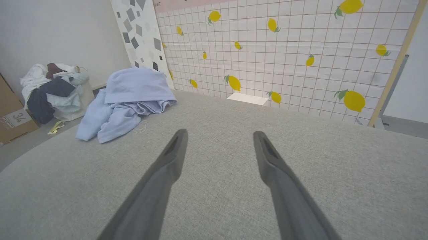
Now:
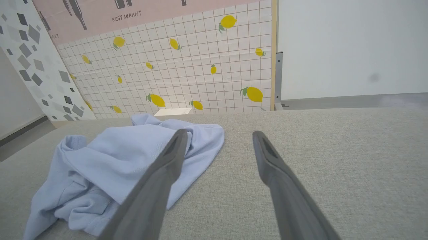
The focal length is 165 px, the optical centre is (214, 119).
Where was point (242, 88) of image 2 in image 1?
[340, 90]
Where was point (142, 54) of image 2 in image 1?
[234, 32]
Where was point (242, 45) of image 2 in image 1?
[360, 37]
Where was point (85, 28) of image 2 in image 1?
[186, 0]
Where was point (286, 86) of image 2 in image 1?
[397, 99]
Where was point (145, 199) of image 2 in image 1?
on the gripper
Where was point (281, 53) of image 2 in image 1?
[407, 57]
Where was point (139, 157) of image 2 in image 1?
hidden
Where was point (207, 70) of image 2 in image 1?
[302, 60]
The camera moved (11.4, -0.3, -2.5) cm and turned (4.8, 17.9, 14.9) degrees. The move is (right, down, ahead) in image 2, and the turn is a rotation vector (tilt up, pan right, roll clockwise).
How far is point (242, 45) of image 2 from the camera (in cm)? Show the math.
Match in image 1: (360, 37)
Lens distortion: too large to triangulate
Depth: about 76.3 cm
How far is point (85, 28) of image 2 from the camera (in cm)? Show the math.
Match in image 1: (186, 0)
Lens distortion: too large to triangulate
Depth: about 86.7 cm
